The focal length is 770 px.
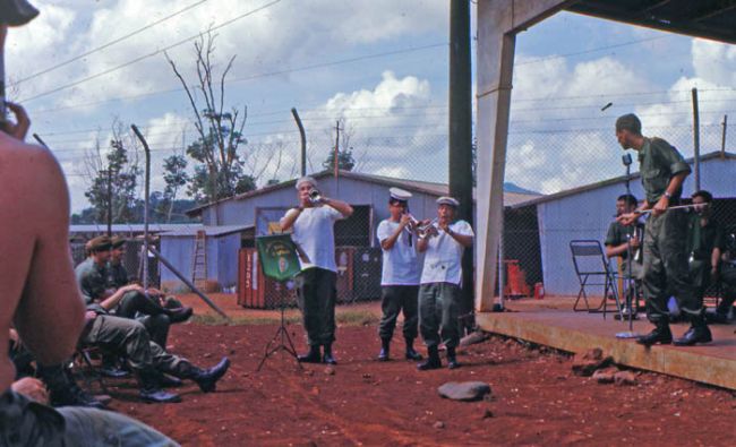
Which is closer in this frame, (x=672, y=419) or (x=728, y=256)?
(x=672, y=419)

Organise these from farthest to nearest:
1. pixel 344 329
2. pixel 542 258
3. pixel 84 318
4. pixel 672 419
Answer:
pixel 542 258 > pixel 344 329 > pixel 672 419 > pixel 84 318

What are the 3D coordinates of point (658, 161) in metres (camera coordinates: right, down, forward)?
(2.30, -0.49, 6.13)

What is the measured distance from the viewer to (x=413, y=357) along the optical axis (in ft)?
27.6

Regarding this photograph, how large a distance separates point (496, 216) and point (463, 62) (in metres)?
1.98

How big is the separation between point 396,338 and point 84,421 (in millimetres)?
8917

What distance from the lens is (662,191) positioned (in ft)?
20.2

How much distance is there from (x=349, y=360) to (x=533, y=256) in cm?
1501

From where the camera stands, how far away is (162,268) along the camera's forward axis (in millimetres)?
24125

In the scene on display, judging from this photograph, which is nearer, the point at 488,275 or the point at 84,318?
the point at 84,318

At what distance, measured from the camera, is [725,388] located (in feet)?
18.8

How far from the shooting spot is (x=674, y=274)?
600 centimetres

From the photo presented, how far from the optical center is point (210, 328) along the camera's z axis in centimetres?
1204

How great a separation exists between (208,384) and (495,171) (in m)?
4.76

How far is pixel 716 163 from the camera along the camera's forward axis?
1905 cm

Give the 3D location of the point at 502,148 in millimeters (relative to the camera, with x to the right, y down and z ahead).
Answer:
(1668, -929, 9617)

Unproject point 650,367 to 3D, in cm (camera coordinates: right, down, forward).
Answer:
(234, 119, 642)

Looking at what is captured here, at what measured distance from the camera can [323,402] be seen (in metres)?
6.11

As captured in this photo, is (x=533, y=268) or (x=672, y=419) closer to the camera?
(x=672, y=419)

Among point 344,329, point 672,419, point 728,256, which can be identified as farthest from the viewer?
point 344,329

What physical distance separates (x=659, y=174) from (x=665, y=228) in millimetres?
452

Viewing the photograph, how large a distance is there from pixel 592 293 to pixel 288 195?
9994 millimetres

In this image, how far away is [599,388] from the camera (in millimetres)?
6438
